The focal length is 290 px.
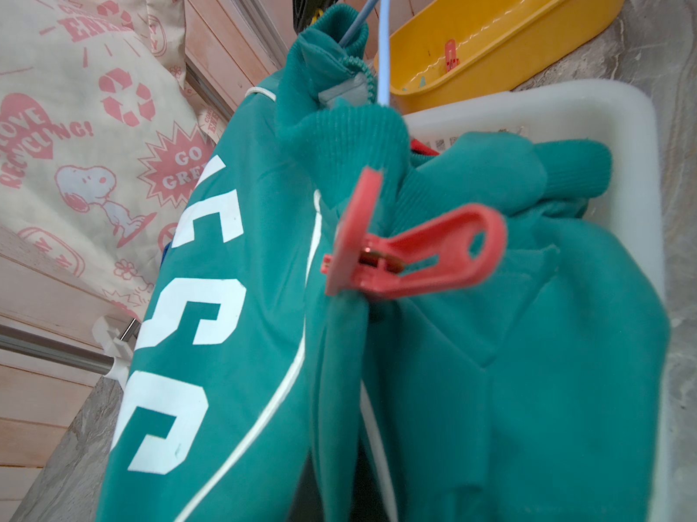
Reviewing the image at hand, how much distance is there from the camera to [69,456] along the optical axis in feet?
1.401

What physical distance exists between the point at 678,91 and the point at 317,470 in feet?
1.185

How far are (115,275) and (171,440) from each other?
4.77 inches

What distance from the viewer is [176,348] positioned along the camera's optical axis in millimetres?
149

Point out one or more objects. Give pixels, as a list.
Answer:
- teal jacket (559,361)

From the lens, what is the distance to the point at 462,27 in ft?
1.314

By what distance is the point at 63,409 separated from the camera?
0.486 metres

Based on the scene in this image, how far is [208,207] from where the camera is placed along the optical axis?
173 mm

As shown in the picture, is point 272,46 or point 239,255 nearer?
point 239,255

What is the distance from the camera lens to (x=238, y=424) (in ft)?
0.368

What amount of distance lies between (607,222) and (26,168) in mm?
285

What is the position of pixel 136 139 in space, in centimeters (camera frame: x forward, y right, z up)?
(18.8, -13.9, 7.5)

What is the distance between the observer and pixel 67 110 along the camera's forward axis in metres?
0.160

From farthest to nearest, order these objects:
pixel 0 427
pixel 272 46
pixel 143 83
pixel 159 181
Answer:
pixel 272 46
pixel 0 427
pixel 159 181
pixel 143 83

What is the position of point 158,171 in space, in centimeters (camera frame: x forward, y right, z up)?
(20.5, -13.7, 6.0)

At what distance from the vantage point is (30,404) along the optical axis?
0.455 meters

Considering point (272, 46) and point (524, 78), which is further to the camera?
point (272, 46)

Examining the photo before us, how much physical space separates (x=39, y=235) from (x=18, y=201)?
0.068 ft
